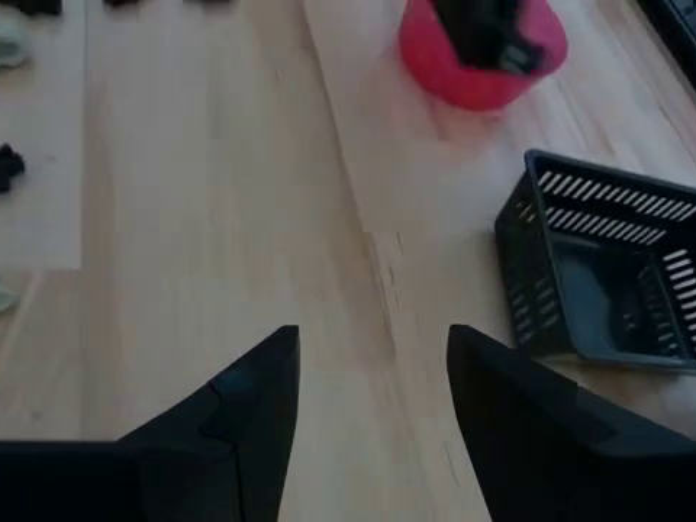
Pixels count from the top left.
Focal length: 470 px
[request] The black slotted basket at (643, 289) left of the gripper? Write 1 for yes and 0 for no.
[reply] 0
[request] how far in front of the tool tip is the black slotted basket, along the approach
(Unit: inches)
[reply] 7.1 inches
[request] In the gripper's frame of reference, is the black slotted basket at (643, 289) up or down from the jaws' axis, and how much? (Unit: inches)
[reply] down by 2.6 inches
